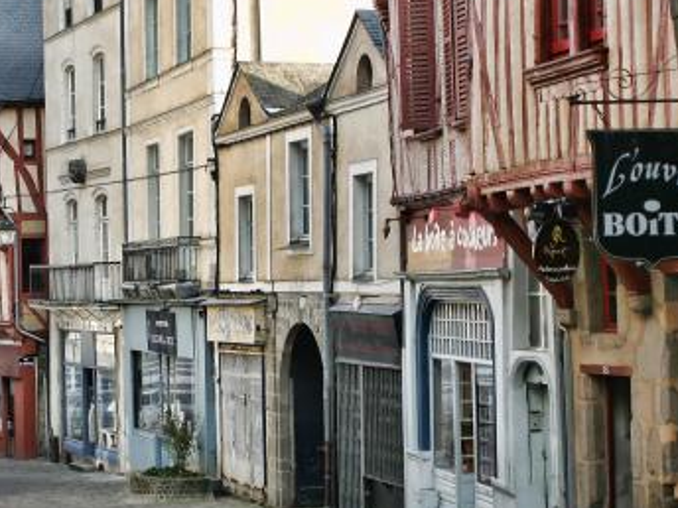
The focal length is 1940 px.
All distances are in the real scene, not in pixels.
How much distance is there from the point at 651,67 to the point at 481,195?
10.4 feet

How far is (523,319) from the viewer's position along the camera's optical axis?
18665 mm

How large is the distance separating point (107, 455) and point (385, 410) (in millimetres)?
13614

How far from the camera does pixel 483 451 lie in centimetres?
1986

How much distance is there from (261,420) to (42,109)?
1537 centimetres

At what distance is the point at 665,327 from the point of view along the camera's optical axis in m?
15.2

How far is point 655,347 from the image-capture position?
50.6 feet

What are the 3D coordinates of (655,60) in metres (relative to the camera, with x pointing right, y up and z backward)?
(2.31, 1.42, -14.28)

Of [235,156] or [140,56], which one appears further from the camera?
[140,56]

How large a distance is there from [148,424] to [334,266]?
353 inches

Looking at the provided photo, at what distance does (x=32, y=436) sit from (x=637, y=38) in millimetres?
27559

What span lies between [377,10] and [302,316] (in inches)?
186

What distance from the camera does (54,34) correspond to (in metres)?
39.2

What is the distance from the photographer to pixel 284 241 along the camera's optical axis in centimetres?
2641

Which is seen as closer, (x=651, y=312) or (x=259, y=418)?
(x=651, y=312)

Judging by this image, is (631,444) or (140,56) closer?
(631,444)

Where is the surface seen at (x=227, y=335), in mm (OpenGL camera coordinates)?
(-1640, -1205, -28534)

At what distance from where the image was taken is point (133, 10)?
112ft

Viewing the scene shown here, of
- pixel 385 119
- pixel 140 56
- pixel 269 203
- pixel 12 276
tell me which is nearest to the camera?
pixel 385 119

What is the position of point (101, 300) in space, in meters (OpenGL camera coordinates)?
(-4.39, -0.86, -35.73)

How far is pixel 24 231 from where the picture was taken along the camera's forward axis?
4030cm

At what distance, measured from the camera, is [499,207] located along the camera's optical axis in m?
17.0

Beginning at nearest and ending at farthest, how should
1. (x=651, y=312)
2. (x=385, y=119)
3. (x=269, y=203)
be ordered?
(x=651, y=312), (x=385, y=119), (x=269, y=203)
